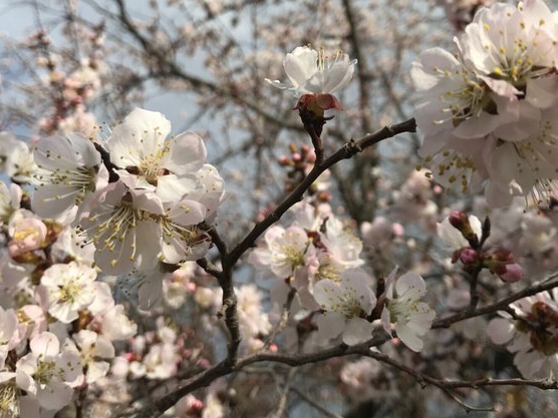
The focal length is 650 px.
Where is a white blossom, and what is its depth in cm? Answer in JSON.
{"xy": [406, 309], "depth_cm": 18.7}
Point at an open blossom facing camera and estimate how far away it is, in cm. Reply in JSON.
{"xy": [547, 333], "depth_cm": 18.8}
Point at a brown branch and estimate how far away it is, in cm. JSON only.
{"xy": [487, 382], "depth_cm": 16.4}
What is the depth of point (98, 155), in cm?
14.3
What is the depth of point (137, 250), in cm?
15.0
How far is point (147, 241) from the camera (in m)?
0.149
